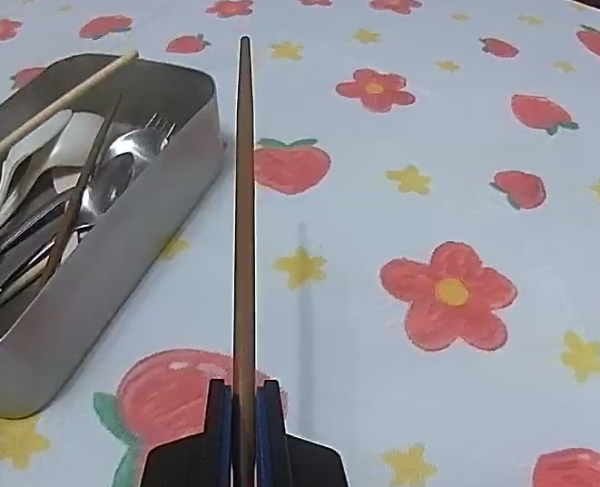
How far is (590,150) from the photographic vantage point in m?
0.356

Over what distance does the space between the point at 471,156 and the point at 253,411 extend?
10.77 inches

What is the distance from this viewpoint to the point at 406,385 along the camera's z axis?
0.236 meters

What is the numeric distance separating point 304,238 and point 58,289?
0.133 m

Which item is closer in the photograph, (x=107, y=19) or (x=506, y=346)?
(x=506, y=346)

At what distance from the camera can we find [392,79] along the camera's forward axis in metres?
0.403

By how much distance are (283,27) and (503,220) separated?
0.875 feet

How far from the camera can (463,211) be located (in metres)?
0.310

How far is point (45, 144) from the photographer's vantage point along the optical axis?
29.8 cm

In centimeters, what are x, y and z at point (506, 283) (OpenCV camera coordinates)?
(10.7, 2.0, 27.6)

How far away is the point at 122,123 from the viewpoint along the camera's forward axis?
354mm

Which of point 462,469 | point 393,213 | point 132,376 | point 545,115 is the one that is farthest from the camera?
point 545,115

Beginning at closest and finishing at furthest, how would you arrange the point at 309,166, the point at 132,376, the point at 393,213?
1. the point at 132,376
2. the point at 393,213
3. the point at 309,166

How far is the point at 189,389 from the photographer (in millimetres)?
233

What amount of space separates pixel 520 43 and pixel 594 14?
0.172m

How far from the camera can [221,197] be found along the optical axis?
0.314 meters

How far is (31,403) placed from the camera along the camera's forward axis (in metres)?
0.213

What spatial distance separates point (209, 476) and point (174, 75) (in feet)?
0.887

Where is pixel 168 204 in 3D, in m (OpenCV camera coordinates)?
(-0.066, -0.020, 0.275)

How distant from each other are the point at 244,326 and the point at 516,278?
7.55 inches

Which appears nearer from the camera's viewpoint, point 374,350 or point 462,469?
point 462,469

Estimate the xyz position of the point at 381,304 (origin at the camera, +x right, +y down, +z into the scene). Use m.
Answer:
(0.039, 0.029, 0.265)

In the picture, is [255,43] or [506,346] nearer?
[506,346]
